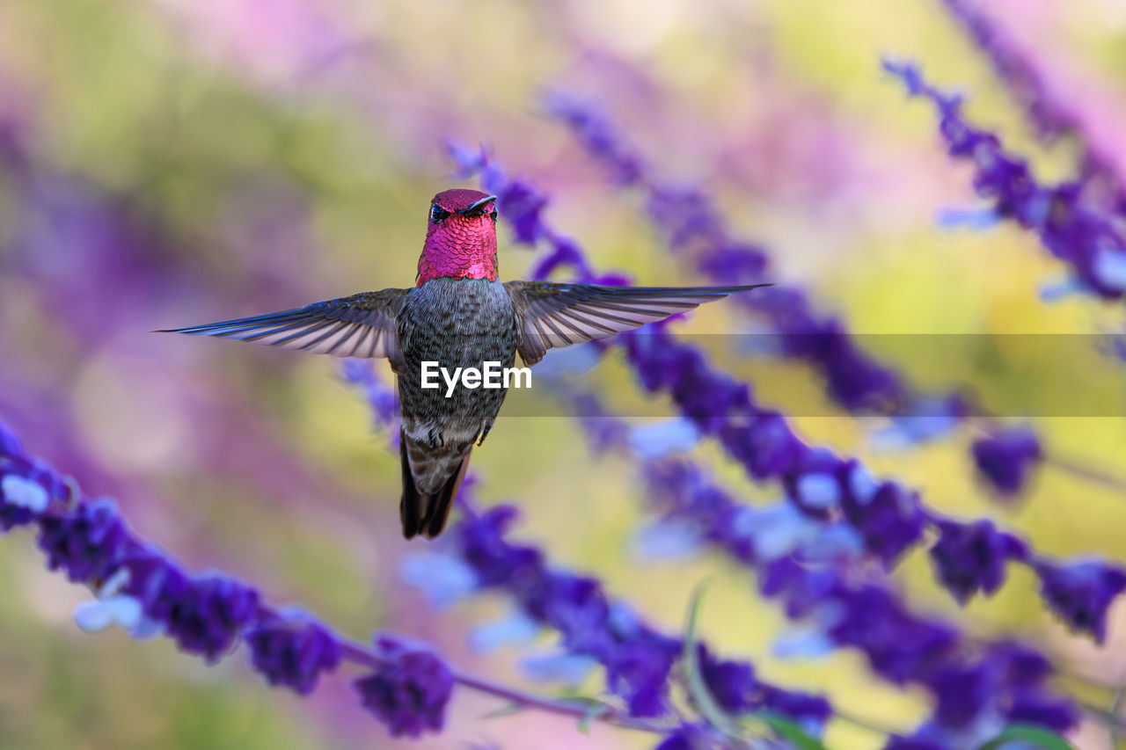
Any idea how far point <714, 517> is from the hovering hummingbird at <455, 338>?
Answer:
about 9.2 cm
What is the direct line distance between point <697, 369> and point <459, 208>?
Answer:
about 5.3 cm
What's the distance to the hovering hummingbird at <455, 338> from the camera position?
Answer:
about 29.8 cm
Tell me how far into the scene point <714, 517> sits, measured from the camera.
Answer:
about 36.2 cm
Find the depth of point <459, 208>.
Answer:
about 29.8 cm
